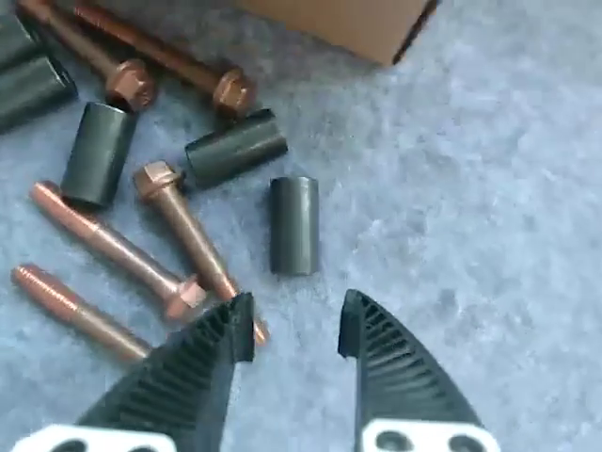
The width of the dark sleeve at (294, 226) is 18 millimetres.
Measured end to end, the dark sleeve at (294, 226) is approximately 36 millimetres.
The distance between the lens and the cardboard box at (329, 18) is 153 millimetres.
